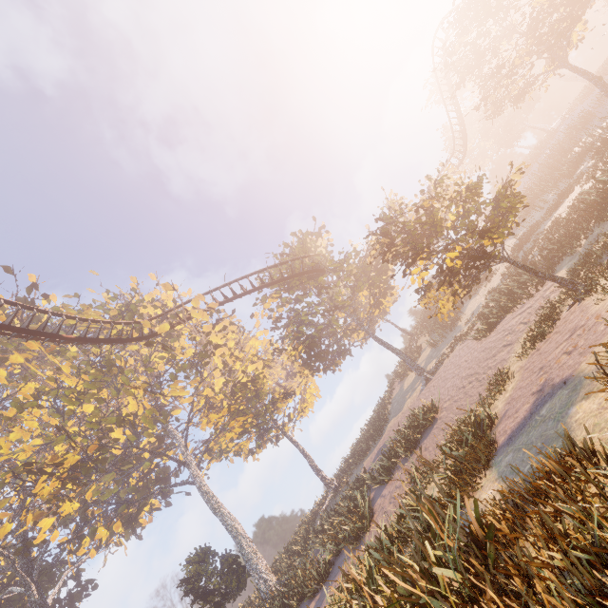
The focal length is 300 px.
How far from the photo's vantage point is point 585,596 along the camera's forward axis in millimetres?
2166

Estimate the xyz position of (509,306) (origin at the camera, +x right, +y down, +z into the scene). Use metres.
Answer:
(10.74, 0.12, 15.88)

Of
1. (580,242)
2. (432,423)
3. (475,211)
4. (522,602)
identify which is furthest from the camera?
(432,423)

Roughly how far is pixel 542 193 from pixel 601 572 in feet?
118

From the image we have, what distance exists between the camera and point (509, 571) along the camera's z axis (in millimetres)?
3156

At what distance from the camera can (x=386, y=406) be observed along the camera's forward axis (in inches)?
1353

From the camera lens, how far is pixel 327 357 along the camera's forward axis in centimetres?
3141

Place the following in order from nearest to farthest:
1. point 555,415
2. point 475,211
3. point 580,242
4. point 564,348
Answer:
1. point 555,415
2. point 564,348
3. point 475,211
4. point 580,242

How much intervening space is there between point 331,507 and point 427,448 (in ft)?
52.7

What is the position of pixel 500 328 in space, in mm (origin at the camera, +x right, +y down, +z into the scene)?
(10335, 1276, 16016)

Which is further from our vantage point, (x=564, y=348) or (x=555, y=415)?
(x=564, y=348)

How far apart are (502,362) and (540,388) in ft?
20.7

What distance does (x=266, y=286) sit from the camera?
26.1m

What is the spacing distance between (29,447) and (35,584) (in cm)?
1232

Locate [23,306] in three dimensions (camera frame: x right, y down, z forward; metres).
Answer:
(-16.16, 0.14, 17.50)

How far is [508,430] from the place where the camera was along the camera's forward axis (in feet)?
25.1

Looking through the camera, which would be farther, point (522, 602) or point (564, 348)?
point (564, 348)

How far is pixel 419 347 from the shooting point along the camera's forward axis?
128 ft

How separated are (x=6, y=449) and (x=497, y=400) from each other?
90.3 ft

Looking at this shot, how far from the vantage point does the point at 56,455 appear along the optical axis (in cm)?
2164

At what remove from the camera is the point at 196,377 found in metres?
35.7

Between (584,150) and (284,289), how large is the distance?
91.4 feet

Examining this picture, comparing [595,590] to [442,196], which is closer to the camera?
[595,590]
